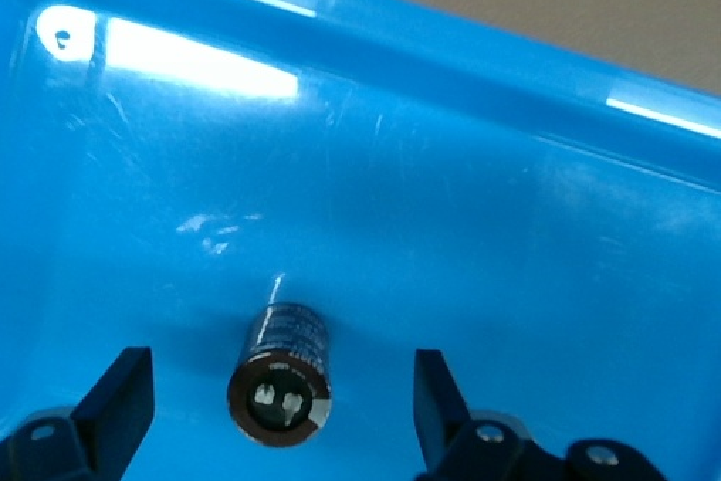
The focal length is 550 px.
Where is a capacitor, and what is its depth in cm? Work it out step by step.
Location: (278, 389)
Edges: (233, 374), (327, 374)
Size in pixels = 327 - 233 = 94 px
Physical size ≈ 2.7 cm
Distance from the camera = focal length * physical size / size in pixels = 550 * 2.7 / 94 = 15.8 cm
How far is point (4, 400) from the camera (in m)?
0.20
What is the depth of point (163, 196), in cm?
19.1
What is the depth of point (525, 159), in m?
0.19
